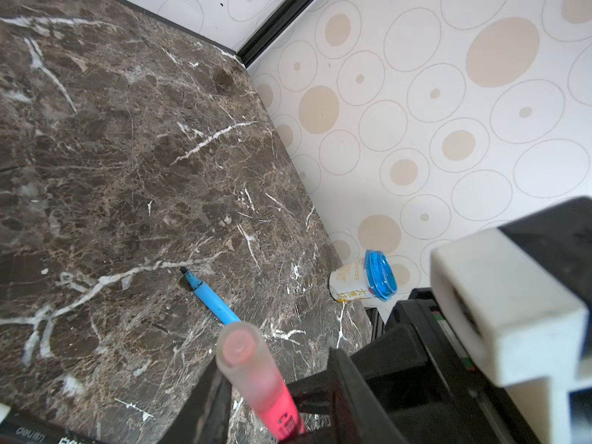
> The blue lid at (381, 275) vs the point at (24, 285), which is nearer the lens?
The point at (24, 285).
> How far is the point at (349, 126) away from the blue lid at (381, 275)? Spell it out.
Three hundred forty-two millimetres.
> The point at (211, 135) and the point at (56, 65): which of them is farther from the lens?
The point at (211, 135).
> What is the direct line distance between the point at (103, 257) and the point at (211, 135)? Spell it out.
Two hundred forty-four millimetres.
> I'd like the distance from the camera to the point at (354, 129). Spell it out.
Six hundred twelve millimetres.
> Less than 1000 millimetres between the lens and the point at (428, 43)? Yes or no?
Yes.
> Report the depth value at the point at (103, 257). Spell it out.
Two hundred millimetres.
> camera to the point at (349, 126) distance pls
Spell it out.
Six hundred fourteen millimetres.
